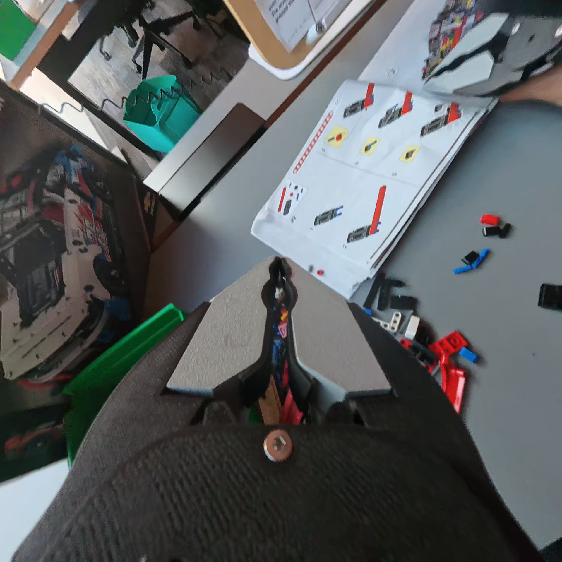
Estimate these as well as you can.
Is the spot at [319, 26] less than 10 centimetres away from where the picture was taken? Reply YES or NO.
NO
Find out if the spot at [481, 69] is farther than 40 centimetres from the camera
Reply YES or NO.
NO
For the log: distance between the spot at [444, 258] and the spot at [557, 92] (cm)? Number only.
18.2
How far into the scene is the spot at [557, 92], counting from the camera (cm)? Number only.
22.9
